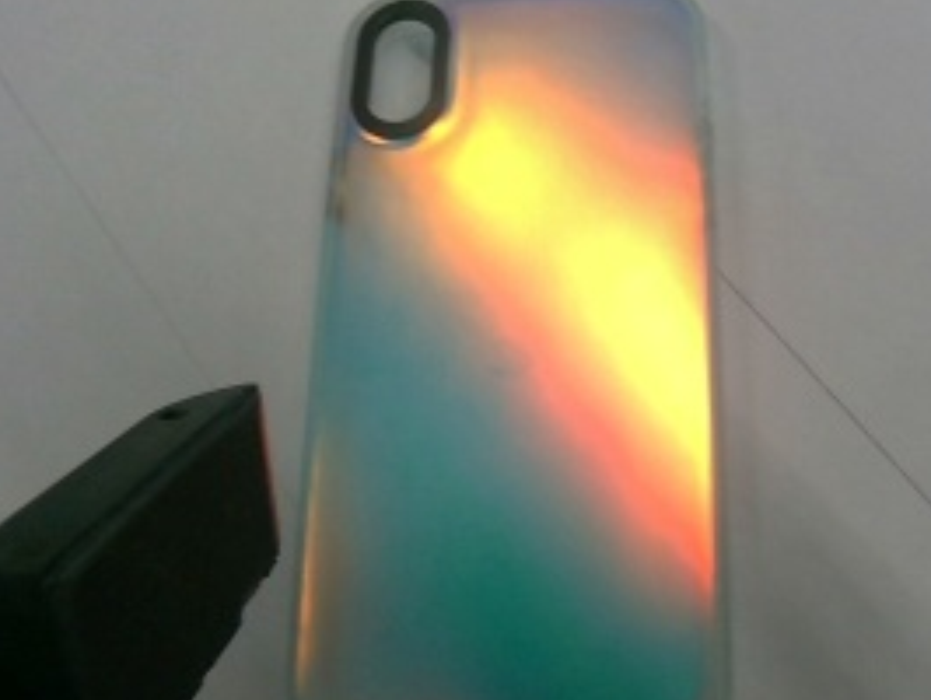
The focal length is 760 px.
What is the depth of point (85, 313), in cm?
15.2
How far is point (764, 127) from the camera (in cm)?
15.5
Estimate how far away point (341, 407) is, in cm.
14.5
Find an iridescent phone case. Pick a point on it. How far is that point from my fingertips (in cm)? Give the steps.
Where the fingertips would meet: pixel (621, 436), depth ≈ 11.2 cm
Iridescent phone case: pixel (509, 610), depth ≈ 13.4 cm
Forward = object depth - fingertip depth = 13.4 - 11.2 = 2.2 cm
Right of the fingertips ≈ -1.8 cm
Down from the fingertips ≈ 3.3 cm
Distance = sqrt(forward^2 + right^2 + down^2) = sqrt(2.2^2 + (-1.8)^2 + 3.3^2) = 4.4 cm
